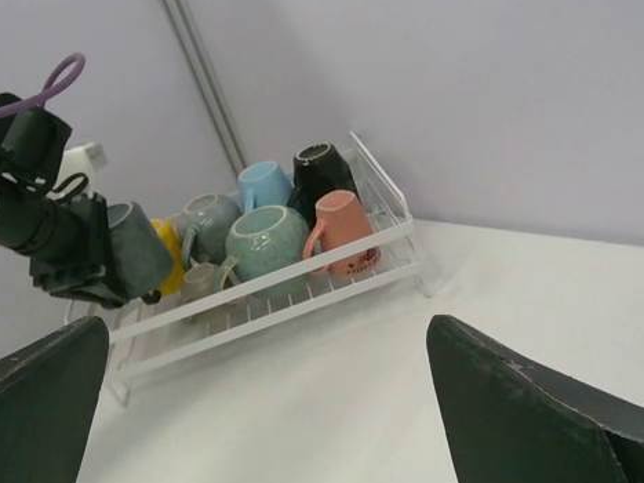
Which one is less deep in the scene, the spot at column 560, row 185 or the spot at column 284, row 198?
the spot at column 560, row 185

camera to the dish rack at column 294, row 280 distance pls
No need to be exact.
25 inches

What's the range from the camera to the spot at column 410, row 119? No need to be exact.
28 inches

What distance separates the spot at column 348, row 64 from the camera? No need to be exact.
29 inches

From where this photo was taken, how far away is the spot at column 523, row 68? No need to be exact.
23 inches

